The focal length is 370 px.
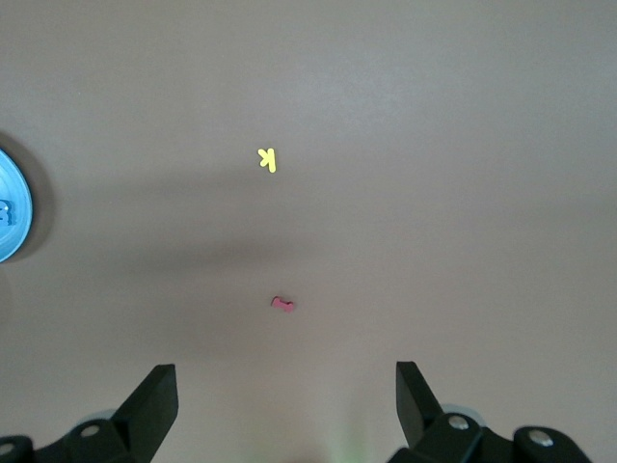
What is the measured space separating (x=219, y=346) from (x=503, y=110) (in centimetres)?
55.9

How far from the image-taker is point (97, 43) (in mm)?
477

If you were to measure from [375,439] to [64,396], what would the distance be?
538mm

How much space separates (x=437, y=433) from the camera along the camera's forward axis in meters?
0.100

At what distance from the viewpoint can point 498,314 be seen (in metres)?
0.616

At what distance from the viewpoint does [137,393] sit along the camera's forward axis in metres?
0.123

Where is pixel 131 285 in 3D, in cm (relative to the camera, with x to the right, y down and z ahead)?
(-27.3, 7.9, 56.6)

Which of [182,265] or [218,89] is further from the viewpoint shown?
[182,265]

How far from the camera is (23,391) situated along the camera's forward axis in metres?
0.604

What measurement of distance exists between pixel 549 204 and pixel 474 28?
282mm

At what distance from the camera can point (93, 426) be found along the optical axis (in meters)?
0.102

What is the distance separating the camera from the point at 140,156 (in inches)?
20.34

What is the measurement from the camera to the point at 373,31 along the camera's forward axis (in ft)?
1.610

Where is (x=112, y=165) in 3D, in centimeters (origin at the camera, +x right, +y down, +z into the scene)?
(-27.7, -9.5, 51.8)

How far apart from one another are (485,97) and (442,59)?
3.23 inches

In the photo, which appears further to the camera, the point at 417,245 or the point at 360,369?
the point at 360,369
